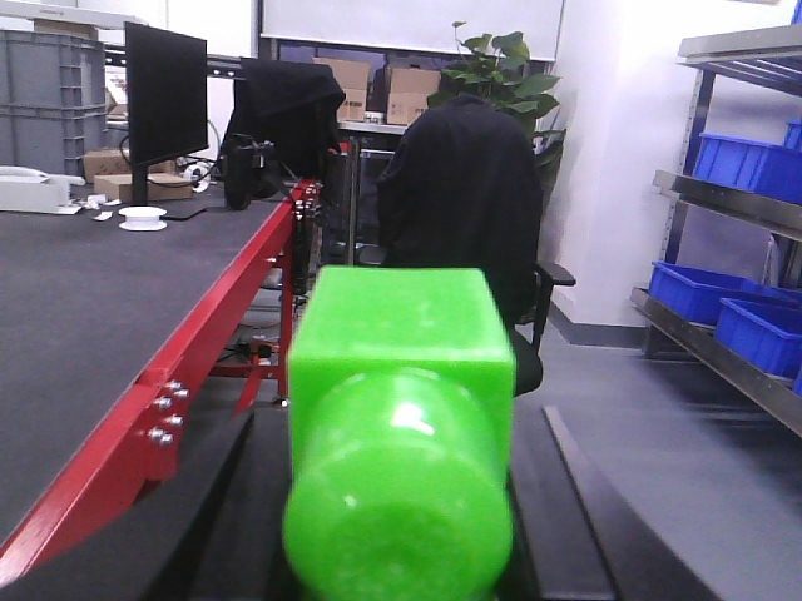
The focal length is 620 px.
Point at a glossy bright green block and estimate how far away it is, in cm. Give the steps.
Location: (402, 362)
Opposite edges: (291, 432), (509, 437)
Span in the image = √((509 - 291)² + (437 - 432)²) = 218 px
Actual span ≈ 3.1 cm
Depth = focal length × actual span / span in the image = 620 × 3.1 / 218 = 8.8 cm
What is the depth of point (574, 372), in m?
2.699
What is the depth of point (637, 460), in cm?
209.4
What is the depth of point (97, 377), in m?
0.776
